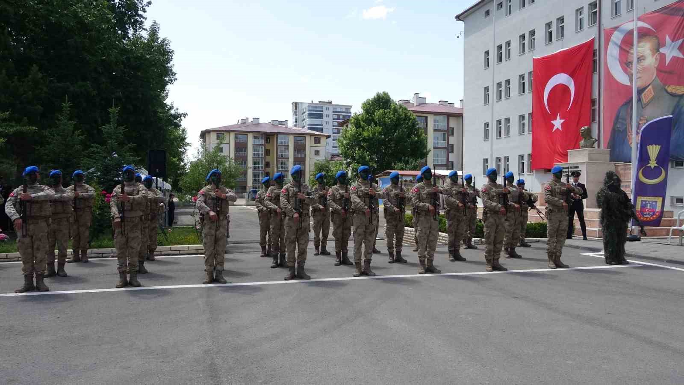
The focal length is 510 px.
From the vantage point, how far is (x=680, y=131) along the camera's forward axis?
2373 centimetres

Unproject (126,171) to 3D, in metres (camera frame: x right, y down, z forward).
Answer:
(-3.92, -0.38, 9.32)

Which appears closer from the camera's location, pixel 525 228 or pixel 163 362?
pixel 163 362

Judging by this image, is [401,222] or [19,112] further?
[19,112]

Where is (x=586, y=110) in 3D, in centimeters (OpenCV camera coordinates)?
(1450, -485, 3031)

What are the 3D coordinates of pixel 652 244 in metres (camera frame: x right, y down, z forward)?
(9.02, 1.52, 14.88)

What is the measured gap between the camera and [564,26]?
111 ft

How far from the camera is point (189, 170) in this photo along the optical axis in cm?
6091

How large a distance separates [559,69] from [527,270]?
25.0 meters

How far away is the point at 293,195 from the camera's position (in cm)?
1002

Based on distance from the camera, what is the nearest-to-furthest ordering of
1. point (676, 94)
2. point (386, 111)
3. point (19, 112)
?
point (19, 112), point (676, 94), point (386, 111)

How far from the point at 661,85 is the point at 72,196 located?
25.4 metres

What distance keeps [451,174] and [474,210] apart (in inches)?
67.6

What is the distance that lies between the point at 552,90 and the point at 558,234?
79.9 feet

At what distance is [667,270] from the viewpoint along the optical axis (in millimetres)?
10719

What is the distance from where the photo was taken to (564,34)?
3391 cm

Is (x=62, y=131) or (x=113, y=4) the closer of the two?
(x=62, y=131)

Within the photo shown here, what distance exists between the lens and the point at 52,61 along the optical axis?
21.9 m

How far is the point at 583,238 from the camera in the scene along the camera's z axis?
16547 millimetres

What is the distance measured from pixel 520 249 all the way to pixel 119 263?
1053 cm

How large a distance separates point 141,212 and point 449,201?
6.78 m

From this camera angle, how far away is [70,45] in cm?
2138

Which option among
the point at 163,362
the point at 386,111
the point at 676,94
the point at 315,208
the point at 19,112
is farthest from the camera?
the point at 386,111
